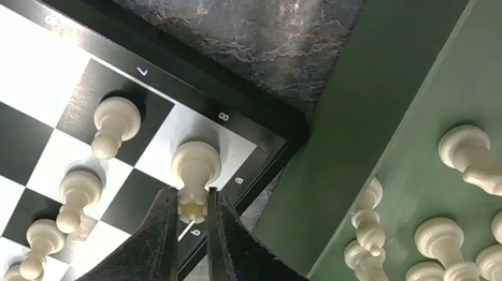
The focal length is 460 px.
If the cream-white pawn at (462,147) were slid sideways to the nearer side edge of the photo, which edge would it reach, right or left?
Right.
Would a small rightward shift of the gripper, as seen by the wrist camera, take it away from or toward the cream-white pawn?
Toward.
